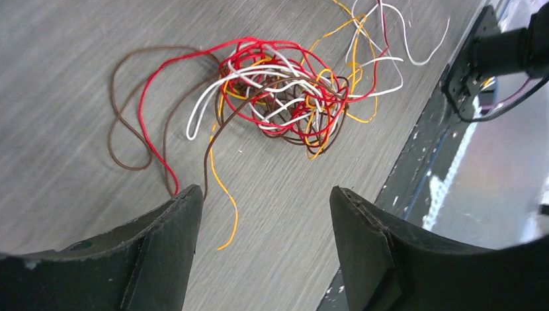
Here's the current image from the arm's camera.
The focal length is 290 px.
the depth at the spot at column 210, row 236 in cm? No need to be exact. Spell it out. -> Twenty-three centimetres.
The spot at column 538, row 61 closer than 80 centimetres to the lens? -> Yes.
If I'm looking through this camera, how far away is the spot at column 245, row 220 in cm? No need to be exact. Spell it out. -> Twenty-five centimetres.
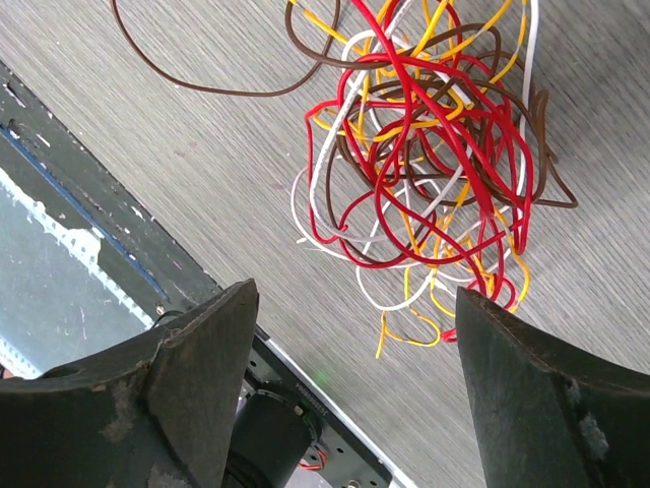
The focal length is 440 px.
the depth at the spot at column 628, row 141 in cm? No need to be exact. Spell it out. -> Sixteen centimetres.
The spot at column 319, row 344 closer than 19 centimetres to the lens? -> No.
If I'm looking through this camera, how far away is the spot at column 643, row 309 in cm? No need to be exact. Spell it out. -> Nineteen centimetres.
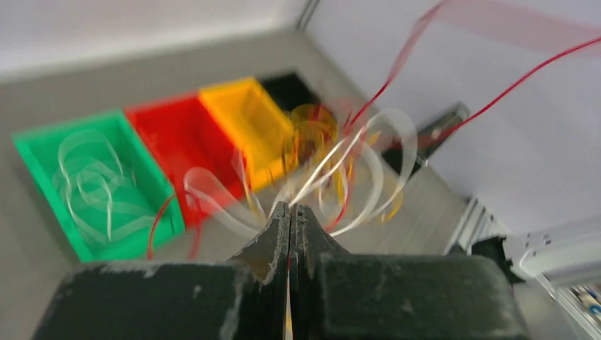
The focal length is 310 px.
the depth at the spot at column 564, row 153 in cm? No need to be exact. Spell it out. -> Sixty-nine centimetres.
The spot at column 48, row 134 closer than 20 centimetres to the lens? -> No.
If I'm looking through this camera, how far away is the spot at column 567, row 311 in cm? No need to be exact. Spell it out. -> Seventy-seven centimetres.
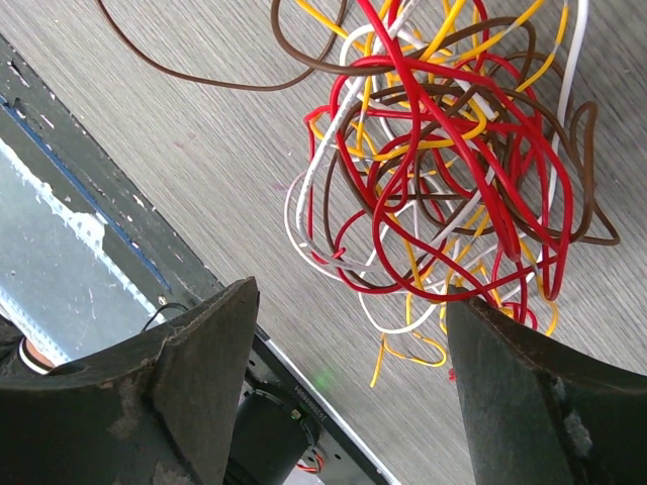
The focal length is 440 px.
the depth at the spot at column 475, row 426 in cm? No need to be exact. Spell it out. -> Eleven centimetres.
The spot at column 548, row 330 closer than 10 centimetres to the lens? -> No.
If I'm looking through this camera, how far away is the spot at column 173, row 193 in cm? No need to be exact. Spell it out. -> Twenty-nine centimetres.
